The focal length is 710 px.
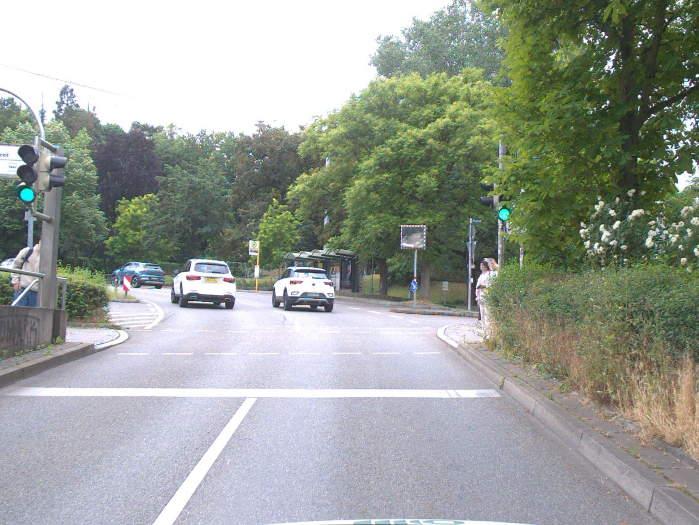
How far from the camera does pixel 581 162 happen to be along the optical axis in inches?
393

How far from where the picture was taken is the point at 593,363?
6.73 metres

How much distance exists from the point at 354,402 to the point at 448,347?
18.6 ft

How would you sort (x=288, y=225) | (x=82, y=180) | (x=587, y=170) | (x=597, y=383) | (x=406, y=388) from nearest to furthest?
(x=597, y=383)
(x=406, y=388)
(x=587, y=170)
(x=288, y=225)
(x=82, y=180)

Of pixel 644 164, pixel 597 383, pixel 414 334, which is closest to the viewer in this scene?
pixel 597 383

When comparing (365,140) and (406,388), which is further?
(365,140)

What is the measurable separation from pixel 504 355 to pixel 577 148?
3.42 m

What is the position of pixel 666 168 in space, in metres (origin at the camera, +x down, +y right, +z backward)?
(-1.23, 4.37, -9.57)

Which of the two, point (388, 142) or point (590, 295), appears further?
point (388, 142)

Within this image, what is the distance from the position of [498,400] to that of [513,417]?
91 cm

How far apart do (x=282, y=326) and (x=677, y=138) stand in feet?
33.1

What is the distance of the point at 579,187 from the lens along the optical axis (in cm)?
1034

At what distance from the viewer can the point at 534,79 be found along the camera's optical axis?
33.4 ft

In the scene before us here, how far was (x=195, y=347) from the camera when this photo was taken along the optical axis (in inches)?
492

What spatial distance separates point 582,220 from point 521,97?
2304 mm

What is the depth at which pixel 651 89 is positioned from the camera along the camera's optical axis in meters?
9.27

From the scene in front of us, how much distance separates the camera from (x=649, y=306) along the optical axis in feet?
20.4

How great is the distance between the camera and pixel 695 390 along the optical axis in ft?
16.2

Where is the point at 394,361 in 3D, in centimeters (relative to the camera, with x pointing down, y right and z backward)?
(146, 70, -1096)

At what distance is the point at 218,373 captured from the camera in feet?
31.7

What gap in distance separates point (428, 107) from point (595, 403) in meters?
29.0

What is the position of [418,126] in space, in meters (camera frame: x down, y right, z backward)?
(-6.41, 3.43, -34.82)

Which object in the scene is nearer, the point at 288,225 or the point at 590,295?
the point at 590,295
